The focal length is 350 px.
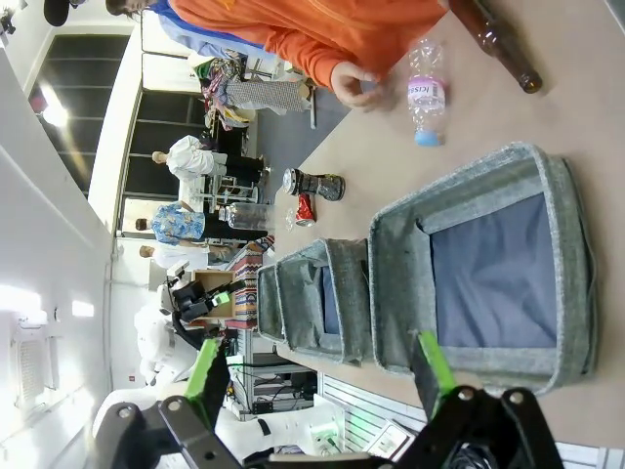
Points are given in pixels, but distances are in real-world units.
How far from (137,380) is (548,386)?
22.419 feet

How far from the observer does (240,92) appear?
2538 mm

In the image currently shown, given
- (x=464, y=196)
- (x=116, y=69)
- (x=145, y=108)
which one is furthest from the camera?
(x=145, y=108)

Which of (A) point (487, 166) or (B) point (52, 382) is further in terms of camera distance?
(B) point (52, 382)

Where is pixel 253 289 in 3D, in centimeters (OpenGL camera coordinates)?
(-40.1, -32.7, -233.8)

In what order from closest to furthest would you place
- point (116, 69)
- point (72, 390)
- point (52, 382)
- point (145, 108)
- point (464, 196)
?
point (464, 196) < point (52, 382) < point (72, 390) < point (116, 69) < point (145, 108)

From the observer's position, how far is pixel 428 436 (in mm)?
93

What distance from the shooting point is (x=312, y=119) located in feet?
10.391

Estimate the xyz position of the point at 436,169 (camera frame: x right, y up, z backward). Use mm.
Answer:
(183, 106, -489)

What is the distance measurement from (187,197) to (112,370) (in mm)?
3514

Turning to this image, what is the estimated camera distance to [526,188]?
1.071 feet

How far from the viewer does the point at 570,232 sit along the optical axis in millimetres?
236

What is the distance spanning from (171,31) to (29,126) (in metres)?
1.881

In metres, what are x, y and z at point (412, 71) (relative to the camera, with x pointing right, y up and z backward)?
(0.172, 0.291, -0.537)

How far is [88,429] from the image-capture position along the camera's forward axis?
11.355 feet

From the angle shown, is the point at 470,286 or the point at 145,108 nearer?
the point at 470,286

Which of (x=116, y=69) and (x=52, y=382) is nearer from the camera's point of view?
(x=52, y=382)

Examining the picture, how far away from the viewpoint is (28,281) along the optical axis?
7.854 ft

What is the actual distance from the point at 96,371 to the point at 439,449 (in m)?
5.784

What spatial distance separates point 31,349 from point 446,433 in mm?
3492

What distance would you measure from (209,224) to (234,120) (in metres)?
2.094

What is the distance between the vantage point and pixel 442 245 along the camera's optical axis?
462mm

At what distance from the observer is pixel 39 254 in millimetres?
2653
